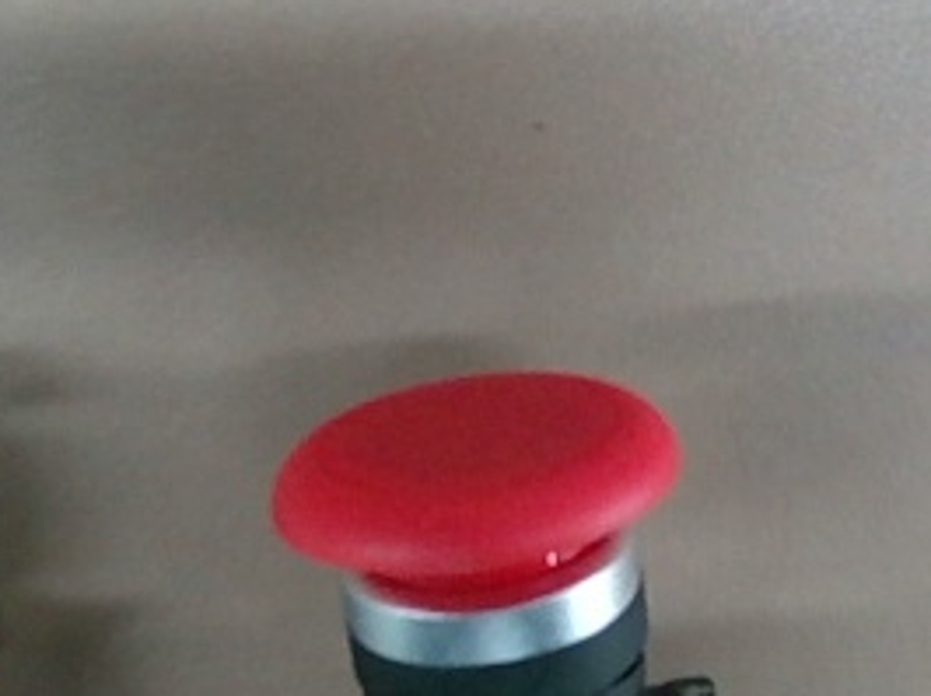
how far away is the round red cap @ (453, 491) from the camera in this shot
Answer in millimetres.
125mm
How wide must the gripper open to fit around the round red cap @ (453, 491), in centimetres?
4.0cm
